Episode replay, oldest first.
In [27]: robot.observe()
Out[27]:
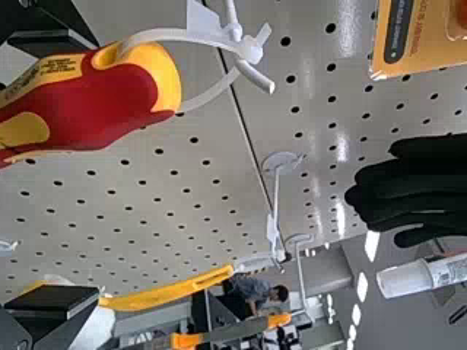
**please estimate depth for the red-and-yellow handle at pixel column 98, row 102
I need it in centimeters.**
9.8cm.

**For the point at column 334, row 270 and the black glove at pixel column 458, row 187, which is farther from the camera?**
The point at column 334, row 270.

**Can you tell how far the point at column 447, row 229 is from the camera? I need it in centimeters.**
24.4cm.

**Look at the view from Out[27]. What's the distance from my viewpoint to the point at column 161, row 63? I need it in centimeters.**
9.9cm.

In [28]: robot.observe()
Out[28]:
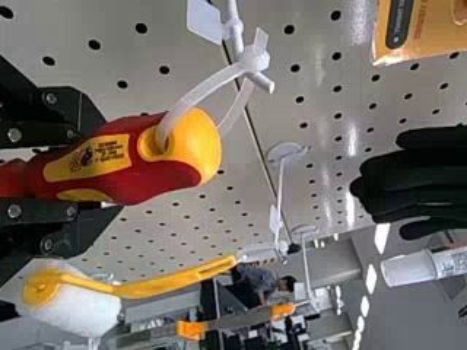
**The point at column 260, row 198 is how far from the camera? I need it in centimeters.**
34.3cm.

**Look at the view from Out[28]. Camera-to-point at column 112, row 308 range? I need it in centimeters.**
27.5cm.

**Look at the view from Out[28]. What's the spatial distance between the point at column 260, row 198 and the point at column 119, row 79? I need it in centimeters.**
19.3cm.

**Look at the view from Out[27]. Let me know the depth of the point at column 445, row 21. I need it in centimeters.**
10.5cm.

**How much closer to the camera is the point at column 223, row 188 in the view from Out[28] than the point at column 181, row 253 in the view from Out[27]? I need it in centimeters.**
7.7cm.

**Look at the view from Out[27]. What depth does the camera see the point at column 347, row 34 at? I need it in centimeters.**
20.0cm.

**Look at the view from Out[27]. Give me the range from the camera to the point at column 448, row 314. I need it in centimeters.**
236.7cm.

